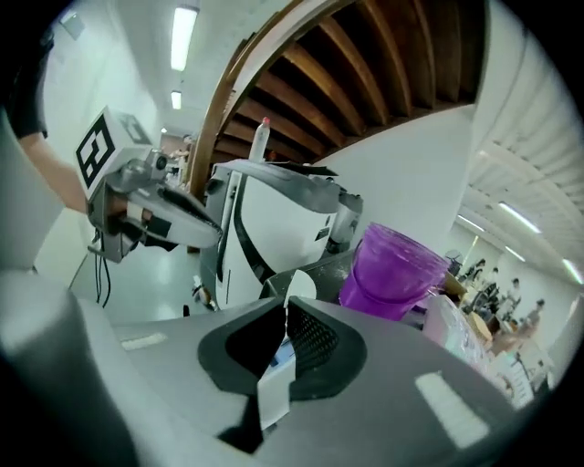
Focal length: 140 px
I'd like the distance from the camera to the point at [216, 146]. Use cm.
123.4
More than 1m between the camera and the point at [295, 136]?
yes
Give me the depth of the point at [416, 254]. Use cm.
14.4
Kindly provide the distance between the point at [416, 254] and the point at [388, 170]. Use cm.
146.4
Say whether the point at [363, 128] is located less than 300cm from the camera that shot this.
yes
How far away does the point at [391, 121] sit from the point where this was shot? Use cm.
100.3
